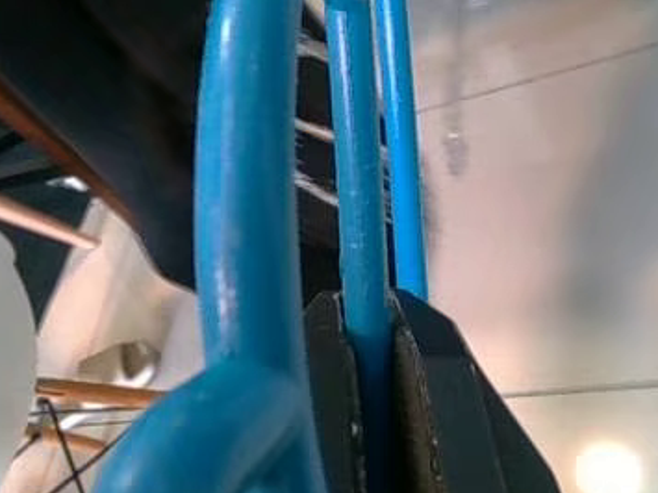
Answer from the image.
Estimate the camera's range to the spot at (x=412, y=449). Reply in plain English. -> In this image, the depth of the spot at (x=412, y=449) is roughly 7.6 cm.
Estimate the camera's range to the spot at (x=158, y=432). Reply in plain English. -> In this image, the depth of the spot at (x=158, y=432) is roughly 5.0 cm.
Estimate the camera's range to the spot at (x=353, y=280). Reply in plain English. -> In this image, the depth of the spot at (x=353, y=280) is roughly 9.2 cm.
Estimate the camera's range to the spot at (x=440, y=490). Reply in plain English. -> In this image, the depth of the spot at (x=440, y=490) is roughly 6.8 cm.
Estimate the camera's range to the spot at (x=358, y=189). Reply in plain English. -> In this image, the depth of the spot at (x=358, y=189) is roughly 9.7 cm.
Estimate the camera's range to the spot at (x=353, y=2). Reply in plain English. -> In this image, the depth of the spot at (x=353, y=2) is roughly 9.6 cm.
